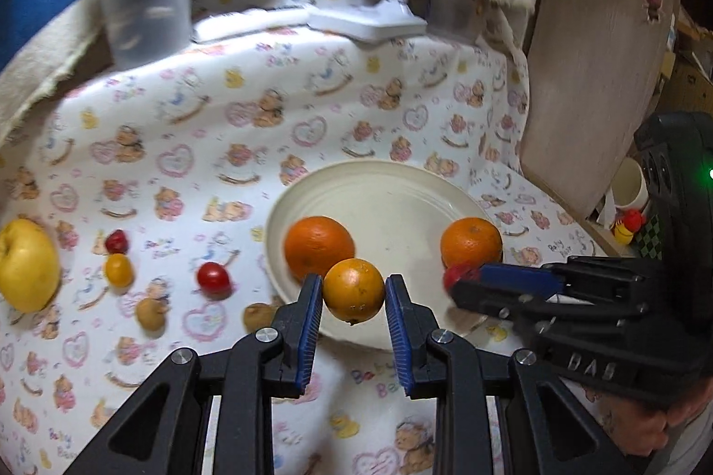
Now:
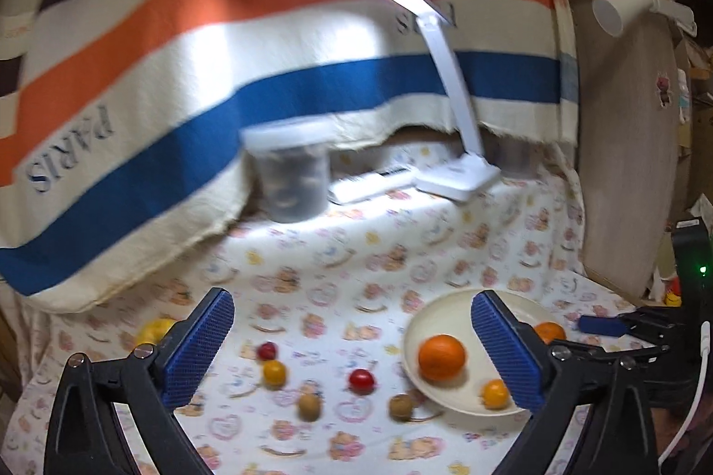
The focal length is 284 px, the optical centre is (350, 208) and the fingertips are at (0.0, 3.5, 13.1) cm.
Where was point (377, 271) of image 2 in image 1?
[243, 126]
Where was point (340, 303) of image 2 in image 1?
[198, 171]
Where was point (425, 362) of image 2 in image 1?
[294, 256]
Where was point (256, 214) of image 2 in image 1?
[106, 69]
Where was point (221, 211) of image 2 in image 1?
[51, 66]
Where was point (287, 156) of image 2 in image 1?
out of view
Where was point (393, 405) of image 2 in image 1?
[248, 319]
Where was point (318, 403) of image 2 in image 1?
[161, 312]
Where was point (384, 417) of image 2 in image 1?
[238, 334]
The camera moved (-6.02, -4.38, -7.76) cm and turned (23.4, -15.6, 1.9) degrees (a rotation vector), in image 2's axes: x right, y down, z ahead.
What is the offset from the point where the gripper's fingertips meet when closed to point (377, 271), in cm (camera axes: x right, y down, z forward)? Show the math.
Same point in image 1: (243, 126)
Lens distortion: too large to triangulate
Depth ≈ 33.6 cm
Right of the camera ≈ 3.3 cm
Down from the camera ≈ 7.6 cm
Offset = (right, down, depth) - fingertips = (3.3, 7.6, 33.6) - (0.0, 3.5, 13.1) = (3.3, 4.1, 20.5) cm
If I closed now, would that point be between the fingertips? no
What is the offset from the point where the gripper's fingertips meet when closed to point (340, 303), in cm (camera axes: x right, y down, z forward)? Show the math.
Same point in image 1: (198, 171)
Lens distortion: too large to triangulate
Depth ≈ 33.7 cm
Right of the camera ≈ -1.3 cm
Down from the camera ≈ 11.7 cm
Offset = (right, down, depth) - fingertips = (-1.3, 11.7, 33.7) - (0.0, 3.5, 13.1) = (-1.3, 8.2, 20.6) cm
If I closed now, would that point be between the fingertips? no
